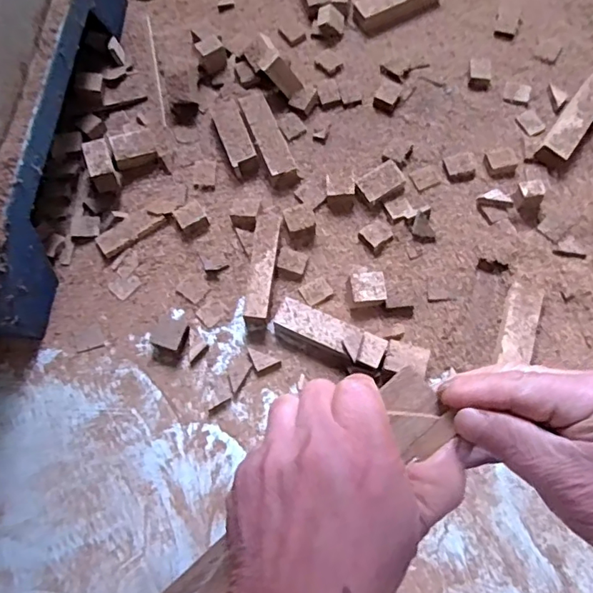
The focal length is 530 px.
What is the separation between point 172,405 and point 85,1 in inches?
20.43

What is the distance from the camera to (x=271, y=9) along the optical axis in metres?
0.815

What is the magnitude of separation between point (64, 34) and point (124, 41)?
164 mm

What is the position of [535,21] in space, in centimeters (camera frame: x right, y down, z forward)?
(36.4, -41.9, 80.6)

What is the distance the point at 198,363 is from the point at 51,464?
7.76 inches

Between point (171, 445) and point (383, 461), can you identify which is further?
point (171, 445)

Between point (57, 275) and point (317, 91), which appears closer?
point (57, 275)

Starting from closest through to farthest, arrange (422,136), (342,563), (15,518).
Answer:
(342,563), (15,518), (422,136)

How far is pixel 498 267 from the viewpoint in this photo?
66.4 cm

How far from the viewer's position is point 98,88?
0.715 metres

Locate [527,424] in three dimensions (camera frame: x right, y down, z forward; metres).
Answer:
(0.104, 0.058, 0.238)

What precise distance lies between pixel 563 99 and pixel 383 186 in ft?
1.005

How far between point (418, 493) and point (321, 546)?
5.4 cm

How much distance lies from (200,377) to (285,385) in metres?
0.102

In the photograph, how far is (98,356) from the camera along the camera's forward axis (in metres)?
0.639

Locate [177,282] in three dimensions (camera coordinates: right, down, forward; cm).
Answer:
(-15.0, -1.8, 66.8)

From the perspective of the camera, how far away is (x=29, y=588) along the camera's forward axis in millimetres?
562

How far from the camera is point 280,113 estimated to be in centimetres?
74.0

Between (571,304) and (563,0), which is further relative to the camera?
(563,0)

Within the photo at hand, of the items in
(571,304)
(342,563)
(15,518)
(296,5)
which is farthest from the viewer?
(296,5)

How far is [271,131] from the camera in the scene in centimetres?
71.2

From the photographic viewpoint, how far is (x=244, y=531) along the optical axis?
24.0 cm

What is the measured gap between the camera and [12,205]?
22.06 inches
